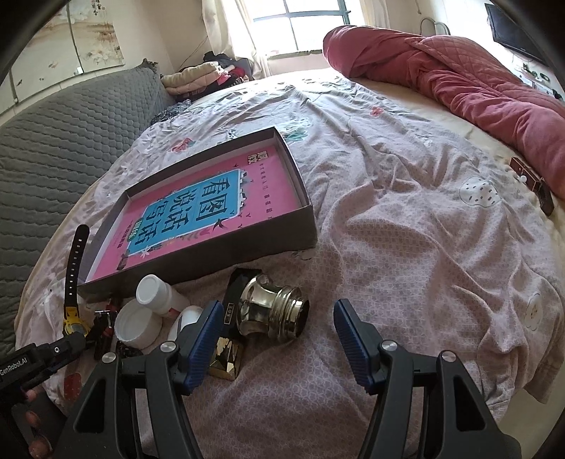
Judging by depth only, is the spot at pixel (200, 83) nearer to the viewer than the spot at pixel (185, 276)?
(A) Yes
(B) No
(B)

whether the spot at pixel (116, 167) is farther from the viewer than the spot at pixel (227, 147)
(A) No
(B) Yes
(B)

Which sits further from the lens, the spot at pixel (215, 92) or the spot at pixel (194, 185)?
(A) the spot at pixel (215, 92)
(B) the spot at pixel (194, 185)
(A)

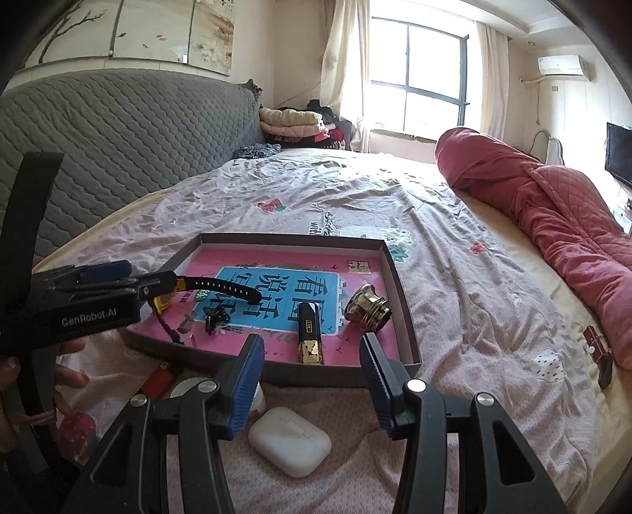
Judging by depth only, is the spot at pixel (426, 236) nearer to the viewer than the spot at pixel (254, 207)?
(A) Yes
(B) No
(A)

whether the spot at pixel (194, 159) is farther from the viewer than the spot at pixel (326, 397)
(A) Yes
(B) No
(A)

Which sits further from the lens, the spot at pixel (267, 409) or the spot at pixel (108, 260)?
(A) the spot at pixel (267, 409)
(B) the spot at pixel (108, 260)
(B)

